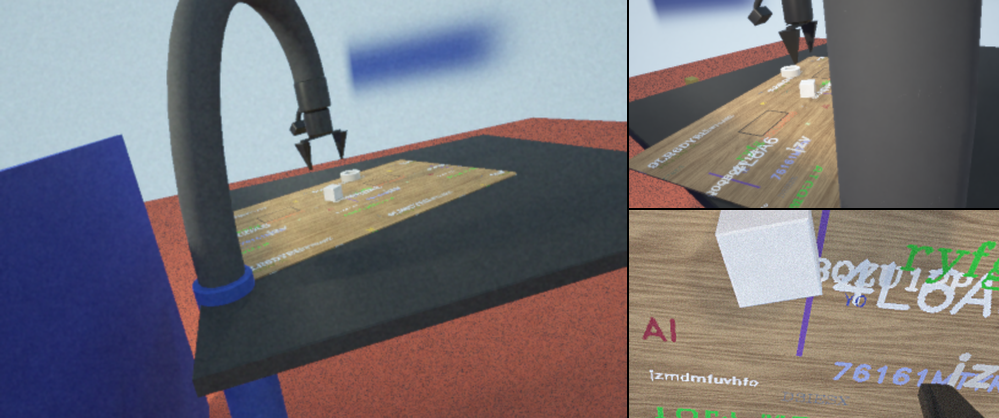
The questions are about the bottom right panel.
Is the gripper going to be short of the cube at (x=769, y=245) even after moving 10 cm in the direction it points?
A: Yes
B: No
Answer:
B: No
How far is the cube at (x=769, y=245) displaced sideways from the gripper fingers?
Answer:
0.2 cm to the right
